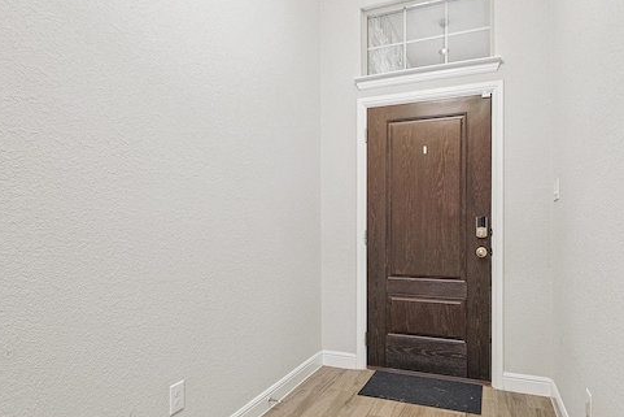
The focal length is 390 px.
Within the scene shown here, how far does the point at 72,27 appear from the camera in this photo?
129cm

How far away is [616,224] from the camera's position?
3.62 feet

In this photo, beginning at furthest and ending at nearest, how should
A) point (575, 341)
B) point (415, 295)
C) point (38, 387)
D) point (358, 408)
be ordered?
point (415, 295) > point (358, 408) > point (575, 341) > point (38, 387)

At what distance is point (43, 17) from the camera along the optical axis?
1219mm

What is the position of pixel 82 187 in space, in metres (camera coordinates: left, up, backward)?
(0.73, 0.06, -1.30)

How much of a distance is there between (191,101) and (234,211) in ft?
1.81

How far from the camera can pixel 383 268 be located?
2.83 meters

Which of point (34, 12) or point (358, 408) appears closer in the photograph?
point (34, 12)

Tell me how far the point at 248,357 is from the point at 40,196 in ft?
4.23

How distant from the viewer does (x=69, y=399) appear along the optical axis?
1219mm

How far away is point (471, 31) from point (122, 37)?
90.8 inches

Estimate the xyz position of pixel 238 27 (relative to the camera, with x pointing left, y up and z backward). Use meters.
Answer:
(0.38, 0.93, -2.10)

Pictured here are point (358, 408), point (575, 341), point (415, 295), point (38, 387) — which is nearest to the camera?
point (38, 387)

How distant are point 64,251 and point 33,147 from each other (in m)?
0.31

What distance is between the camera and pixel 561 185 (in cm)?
203

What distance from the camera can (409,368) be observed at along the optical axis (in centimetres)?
271

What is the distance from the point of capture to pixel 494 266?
2501mm

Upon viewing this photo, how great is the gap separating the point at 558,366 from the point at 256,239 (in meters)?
1.86

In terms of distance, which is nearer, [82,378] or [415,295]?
[82,378]

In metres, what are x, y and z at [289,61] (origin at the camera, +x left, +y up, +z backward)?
(0.14, 0.96, -2.63)

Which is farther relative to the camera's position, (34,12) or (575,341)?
(575,341)

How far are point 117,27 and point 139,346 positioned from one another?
1145mm

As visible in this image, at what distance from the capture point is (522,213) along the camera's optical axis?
2454mm
